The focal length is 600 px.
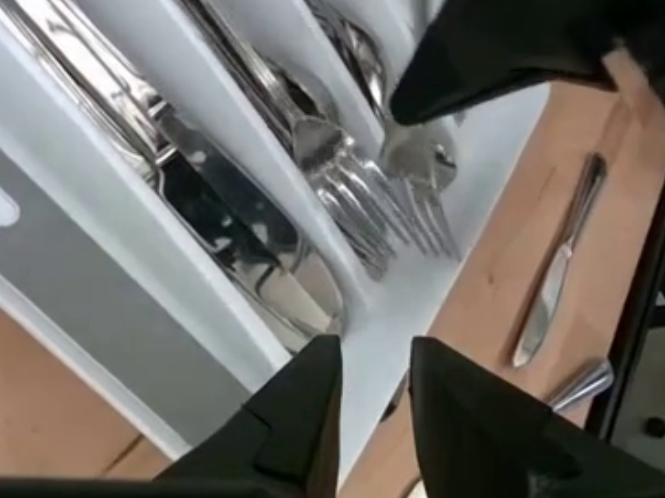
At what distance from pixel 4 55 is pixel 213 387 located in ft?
0.448

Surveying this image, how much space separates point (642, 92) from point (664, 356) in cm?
194.2

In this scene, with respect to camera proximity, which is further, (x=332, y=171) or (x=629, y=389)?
(x=629, y=389)

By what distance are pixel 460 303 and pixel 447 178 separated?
71mm

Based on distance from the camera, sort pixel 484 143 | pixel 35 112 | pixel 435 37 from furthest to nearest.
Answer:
1. pixel 484 143
2. pixel 435 37
3. pixel 35 112

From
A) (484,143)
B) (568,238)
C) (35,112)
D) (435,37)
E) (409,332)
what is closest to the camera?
(35,112)

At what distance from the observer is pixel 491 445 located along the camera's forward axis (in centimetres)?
6.6

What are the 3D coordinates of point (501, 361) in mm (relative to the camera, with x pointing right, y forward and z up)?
(98, 352, -66)

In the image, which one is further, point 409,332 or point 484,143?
point 484,143

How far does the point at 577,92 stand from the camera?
48.5 cm

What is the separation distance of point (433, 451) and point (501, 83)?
159mm

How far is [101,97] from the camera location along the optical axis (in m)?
0.218

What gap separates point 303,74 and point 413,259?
0.330ft

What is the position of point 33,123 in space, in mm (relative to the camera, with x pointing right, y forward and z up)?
(-99, 191, 41)

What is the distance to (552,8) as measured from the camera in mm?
191

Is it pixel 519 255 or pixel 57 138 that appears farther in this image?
pixel 519 255

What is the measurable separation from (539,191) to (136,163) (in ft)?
0.958

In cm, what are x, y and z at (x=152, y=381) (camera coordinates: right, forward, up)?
(-6.7, 21.7, -5.0)

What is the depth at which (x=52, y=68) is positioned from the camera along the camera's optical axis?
209 mm

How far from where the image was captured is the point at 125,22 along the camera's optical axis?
0.725 ft

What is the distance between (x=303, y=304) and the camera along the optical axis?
0.842 feet

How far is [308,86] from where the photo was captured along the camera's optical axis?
272 mm

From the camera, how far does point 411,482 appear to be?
11.38 inches
